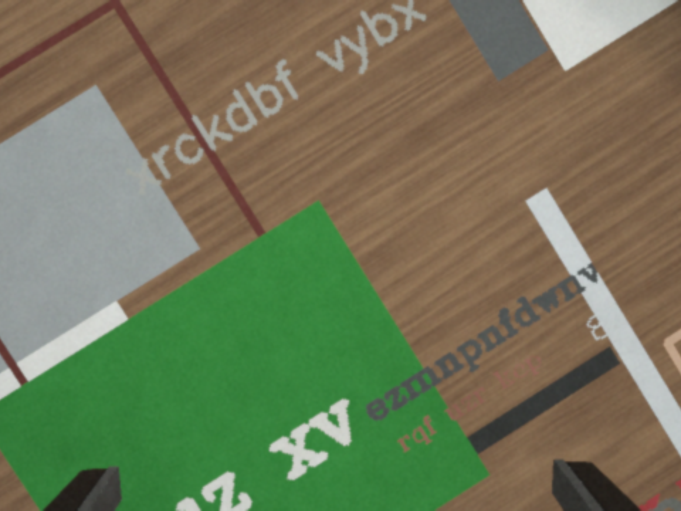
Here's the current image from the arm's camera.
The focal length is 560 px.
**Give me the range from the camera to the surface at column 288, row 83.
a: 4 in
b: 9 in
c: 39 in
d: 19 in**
a

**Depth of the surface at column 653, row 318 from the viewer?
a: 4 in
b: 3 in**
a

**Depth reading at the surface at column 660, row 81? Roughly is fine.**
4 in

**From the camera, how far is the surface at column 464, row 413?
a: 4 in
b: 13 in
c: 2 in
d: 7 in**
a

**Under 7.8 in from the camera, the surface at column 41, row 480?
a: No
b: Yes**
b

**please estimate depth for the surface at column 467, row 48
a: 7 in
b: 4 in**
b

